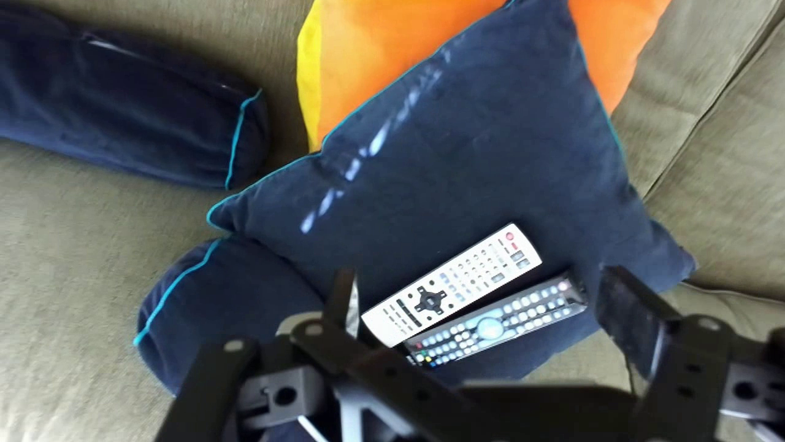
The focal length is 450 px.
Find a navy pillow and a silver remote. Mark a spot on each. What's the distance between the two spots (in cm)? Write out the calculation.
Navy pillow: pixel (113, 102), depth ≈ 55.1 cm
Silver remote: pixel (500, 258), depth ≈ 42.5 cm
Offset across the image ≈ 48.0 cm
Depth offset = 55.1 - 42.5 = 12.6 cm
Straight-line distance = √(offset across the image² + depth offset²) = √(48.0² + 12.6²) = 49.6 cm
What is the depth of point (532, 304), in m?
0.436
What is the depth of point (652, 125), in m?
0.747
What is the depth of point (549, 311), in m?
0.435
